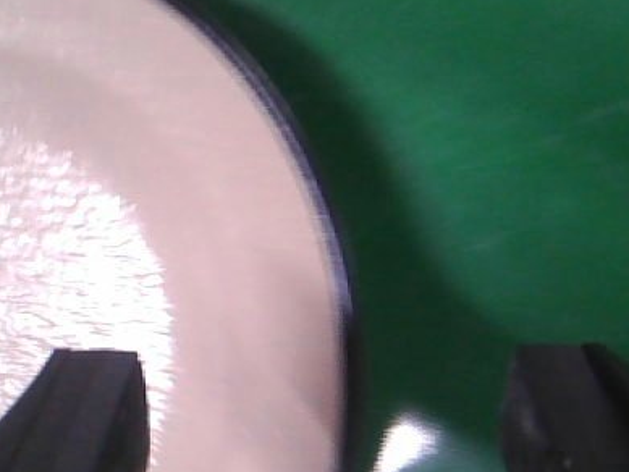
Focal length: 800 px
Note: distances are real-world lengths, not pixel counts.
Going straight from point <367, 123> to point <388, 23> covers 3 cm.
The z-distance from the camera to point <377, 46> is 22 cm.
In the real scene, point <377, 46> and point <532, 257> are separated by 7 cm, point to point.
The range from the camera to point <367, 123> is 22 cm.
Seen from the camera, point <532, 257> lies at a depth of 21 cm.
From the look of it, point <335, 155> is 22 cm from the camera.
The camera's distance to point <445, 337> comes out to 22 cm.
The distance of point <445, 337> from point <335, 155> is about 6 cm.
